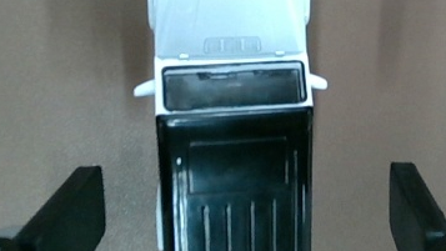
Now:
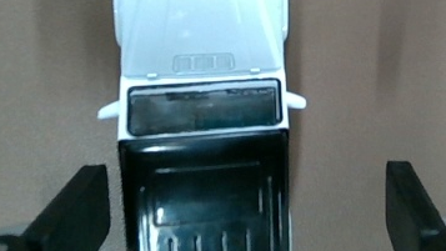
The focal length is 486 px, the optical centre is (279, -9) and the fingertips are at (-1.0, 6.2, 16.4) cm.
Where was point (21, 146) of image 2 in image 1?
[34, 137]
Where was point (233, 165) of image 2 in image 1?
[262, 139]
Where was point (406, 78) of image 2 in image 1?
[412, 63]
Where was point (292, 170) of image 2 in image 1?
[313, 147]
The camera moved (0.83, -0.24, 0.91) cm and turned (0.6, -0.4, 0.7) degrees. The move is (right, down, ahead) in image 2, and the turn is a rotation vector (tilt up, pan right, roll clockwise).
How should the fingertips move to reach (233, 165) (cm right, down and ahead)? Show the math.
In image 1: (262, 139)
Lens distortion: small
Without the rotation = (262, 139) rotated by (-0.6, 0.4, -0.7) degrees = (267, 145)
Disparity in x = 267 - 233 = 34 px
Pixels from centre = 267 - 279 = -12 px
Depth = (focal length * move right - pixels from centre * move ahead) / disparity = (486 * 0.83 - (-12) * 0.91) / 34 = (403.38 - (-10.92)) / 34 = 414.3 / 34 = 12.2 cm
Right of the camera = (x - centre x) * depth / focal length = (233 - 279) * 12.2 / 486 = -1.2 cm
Down from the camera = (y - centre y) * depth / focal length = (165 - (-9)) * 12.2 / 486 = 4.4 cm
Offset = (right, down, depth) - fingertips = (-1.2, 4.4, 12.2) - (-1.0, 6.2, 16.4) = (-0.2, -1.8, -4.2) cm
Between the fingers? no
